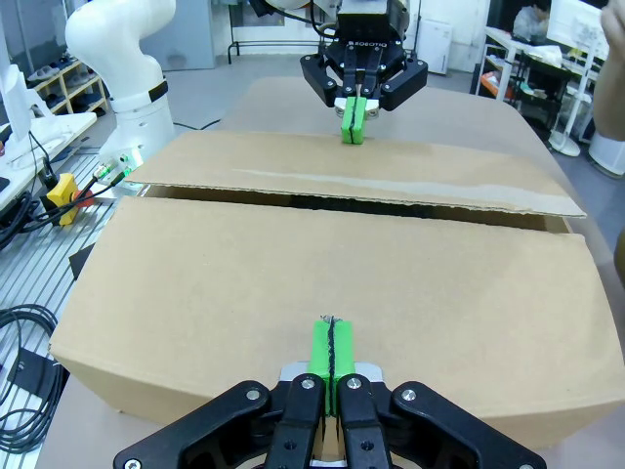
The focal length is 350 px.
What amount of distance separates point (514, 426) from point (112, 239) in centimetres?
26.1

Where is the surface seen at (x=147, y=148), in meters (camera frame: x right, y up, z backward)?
(-0.320, 0.183, -0.618)

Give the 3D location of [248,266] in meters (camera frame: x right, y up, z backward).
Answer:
(-0.035, -0.013, -0.188)

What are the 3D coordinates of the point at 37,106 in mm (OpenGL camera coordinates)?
(-765, 379, -713)

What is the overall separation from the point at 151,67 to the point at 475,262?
621 mm

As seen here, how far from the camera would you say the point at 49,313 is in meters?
0.424

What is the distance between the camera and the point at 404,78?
28.9 centimetres

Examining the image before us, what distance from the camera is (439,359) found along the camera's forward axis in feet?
0.491

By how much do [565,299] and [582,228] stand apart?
318 millimetres

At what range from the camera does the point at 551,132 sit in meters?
2.410

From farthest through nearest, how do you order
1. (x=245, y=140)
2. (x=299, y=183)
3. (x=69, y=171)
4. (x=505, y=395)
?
(x=69, y=171) → (x=245, y=140) → (x=299, y=183) → (x=505, y=395)

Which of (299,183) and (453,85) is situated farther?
(453,85)

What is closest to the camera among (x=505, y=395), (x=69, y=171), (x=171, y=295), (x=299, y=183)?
(x=505, y=395)

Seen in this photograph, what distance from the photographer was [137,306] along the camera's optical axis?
0.173 m

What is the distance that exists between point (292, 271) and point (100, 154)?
0.661m

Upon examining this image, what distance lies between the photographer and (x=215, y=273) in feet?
0.607

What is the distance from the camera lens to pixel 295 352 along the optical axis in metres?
0.154

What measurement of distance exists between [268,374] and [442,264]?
0.109 metres

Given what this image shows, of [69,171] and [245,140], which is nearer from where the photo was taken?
[245,140]

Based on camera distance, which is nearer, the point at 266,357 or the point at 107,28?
the point at 266,357

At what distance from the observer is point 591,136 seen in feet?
8.318

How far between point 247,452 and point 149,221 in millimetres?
169

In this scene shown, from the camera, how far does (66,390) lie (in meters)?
0.235
